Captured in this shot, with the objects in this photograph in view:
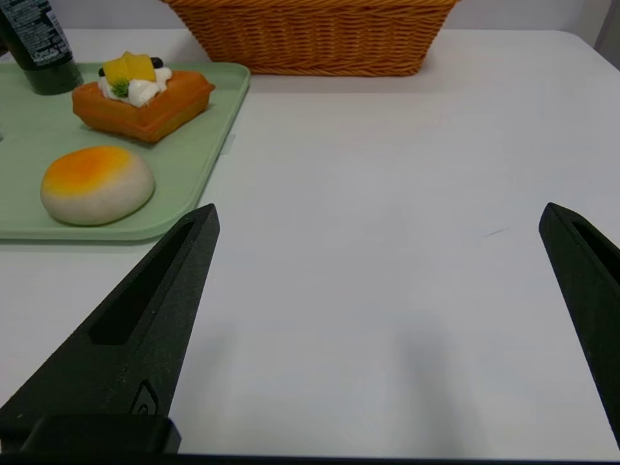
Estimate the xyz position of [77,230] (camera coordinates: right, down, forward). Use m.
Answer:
(-0.142, -0.001, 0.268)

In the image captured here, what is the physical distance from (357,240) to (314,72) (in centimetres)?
25.3

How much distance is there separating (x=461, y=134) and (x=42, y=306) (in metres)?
0.32

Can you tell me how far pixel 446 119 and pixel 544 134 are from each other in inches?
3.26

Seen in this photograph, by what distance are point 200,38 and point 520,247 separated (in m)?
0.36

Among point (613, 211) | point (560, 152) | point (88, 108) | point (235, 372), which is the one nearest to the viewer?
point (235, 372)

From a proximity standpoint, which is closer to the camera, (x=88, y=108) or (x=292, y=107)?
(x=88, y=108)

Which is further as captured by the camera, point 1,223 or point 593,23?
point 593,23

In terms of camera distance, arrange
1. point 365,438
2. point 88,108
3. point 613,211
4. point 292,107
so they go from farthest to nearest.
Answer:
point 292,107 → point 88,108 → point 613,211 → point 365,438

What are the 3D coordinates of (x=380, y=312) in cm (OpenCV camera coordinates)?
(3.7, 4.2, 21.9)

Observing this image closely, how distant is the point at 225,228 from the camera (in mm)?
274

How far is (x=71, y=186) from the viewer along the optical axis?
0.26 meters

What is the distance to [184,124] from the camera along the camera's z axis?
0.37 m

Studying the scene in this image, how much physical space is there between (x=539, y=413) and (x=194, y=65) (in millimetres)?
440

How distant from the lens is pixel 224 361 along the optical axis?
20.5 centimetres

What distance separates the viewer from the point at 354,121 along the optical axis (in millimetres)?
370

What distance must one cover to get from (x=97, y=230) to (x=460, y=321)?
22.1cm

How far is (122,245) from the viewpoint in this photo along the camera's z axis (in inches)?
10.53

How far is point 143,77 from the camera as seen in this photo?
337 millimetres

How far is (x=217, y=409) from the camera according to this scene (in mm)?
188

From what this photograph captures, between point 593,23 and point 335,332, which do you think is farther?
point 593,23

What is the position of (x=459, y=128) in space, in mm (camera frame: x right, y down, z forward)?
(129, -90, 353)

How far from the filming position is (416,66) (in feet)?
1.39
